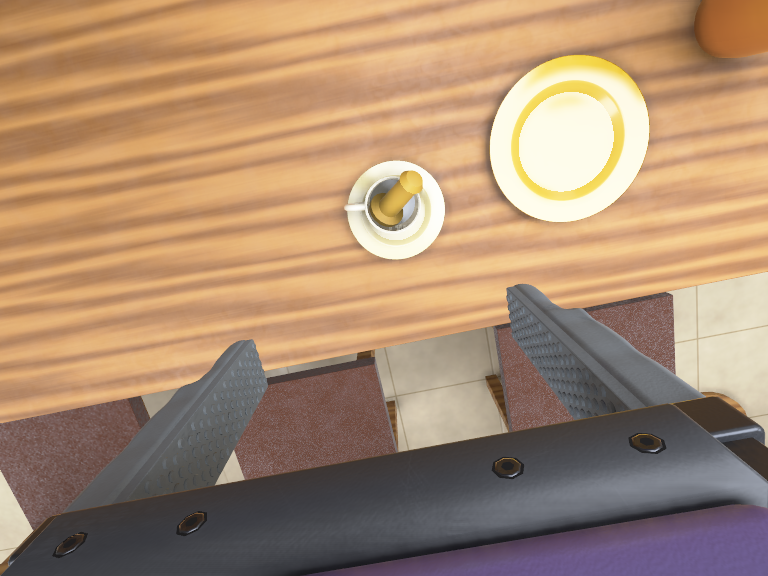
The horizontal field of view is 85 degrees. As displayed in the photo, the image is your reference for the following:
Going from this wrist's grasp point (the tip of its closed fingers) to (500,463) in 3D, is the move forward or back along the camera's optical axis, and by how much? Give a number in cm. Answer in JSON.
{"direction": "back", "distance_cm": 12.0}

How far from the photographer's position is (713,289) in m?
1.58

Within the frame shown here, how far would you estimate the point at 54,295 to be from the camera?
30.83 inches

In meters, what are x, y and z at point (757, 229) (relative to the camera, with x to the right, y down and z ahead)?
(0.661, -0.104, 0.743)

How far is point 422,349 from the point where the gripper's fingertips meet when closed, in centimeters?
149.2

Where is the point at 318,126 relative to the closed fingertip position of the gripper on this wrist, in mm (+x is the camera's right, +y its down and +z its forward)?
(-109, -292, 517)

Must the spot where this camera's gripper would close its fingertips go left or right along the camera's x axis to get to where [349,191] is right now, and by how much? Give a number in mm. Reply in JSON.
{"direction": "left", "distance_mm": 59}

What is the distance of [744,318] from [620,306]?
3.030 feet

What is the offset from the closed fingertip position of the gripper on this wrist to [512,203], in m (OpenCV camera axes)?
(0.219, -0.166, 0.530)

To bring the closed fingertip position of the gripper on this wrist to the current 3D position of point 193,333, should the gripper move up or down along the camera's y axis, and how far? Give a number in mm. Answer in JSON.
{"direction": "down", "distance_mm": 65}

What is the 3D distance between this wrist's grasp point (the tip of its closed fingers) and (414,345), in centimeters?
148.3

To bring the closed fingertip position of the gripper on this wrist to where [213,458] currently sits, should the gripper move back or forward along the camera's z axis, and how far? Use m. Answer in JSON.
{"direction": "back", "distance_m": 0.052}

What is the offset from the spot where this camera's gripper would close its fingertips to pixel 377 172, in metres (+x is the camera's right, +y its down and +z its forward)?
(-0.011, -0.218, 0.527)

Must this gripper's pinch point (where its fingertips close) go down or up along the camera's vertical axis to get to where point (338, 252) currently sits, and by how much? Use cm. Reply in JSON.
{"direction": "up", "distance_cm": 8.6}

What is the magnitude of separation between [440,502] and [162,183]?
0.80m

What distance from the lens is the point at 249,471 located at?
1.24 metres

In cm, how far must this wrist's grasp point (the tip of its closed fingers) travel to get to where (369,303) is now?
60.0

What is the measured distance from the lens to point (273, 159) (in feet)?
2.35

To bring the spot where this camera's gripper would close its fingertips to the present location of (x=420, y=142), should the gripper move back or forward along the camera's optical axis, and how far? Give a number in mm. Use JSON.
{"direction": "forward", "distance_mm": 523}

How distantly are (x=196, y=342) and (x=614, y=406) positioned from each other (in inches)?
32.55
